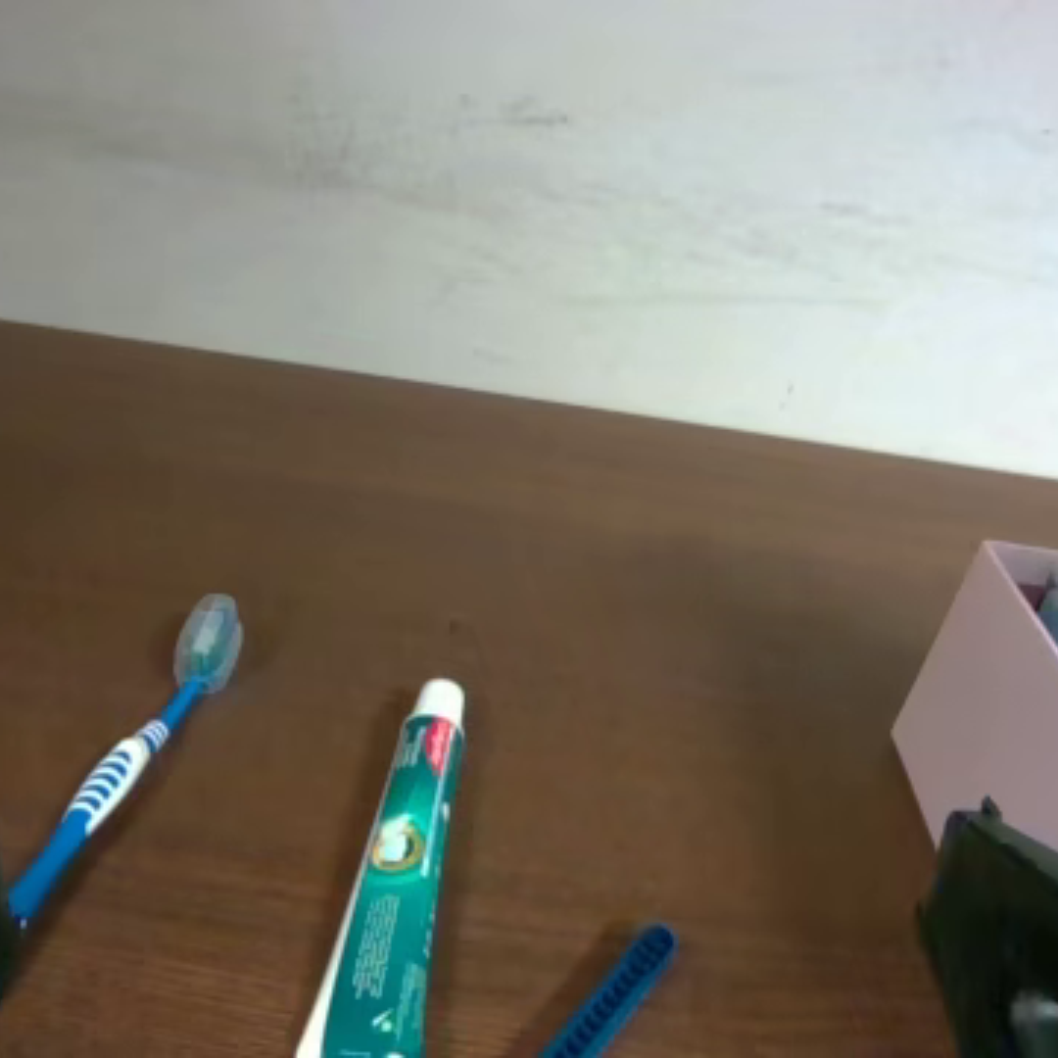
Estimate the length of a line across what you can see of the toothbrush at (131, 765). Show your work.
Real span ≈ 12.8 cm
Edges: (28, 924), (233, 609)
Span in the image = √((233 − 28)² + (924 − 609)²) = 376 px
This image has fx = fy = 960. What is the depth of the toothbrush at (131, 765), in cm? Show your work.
Depth = focal length × real span ÷ span in the image = 960 × 12.8 ÷ 376 = 32.7 cm
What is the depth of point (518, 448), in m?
0.563
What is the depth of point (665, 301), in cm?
58.6
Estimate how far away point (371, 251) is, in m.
0.588
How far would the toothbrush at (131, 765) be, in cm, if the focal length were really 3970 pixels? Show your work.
Depth = focal length × real span ÷ span in the image = 3970 × 12.8 ÷ 376 = 135.1 cm
